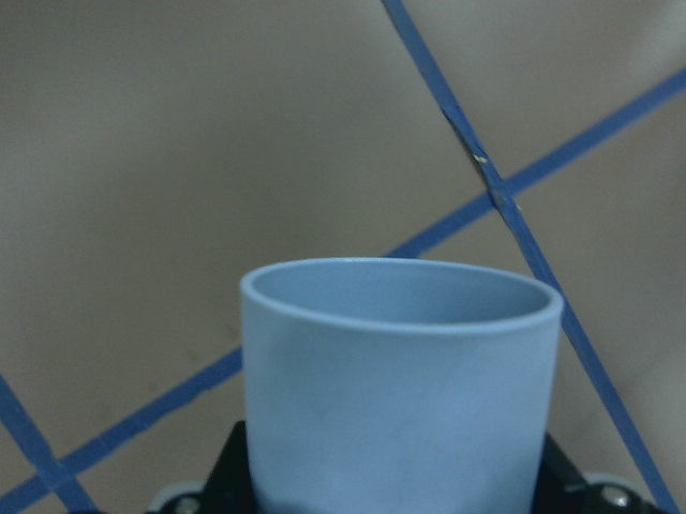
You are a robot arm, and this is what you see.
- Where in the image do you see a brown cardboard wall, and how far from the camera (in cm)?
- This image doesn't seem to have a brown cardboard wall in it.
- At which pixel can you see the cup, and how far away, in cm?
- (397, 374), 9.8 centimeters
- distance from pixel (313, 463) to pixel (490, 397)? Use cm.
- Close to 4.1 centimeters.
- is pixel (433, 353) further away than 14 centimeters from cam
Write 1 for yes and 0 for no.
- 0
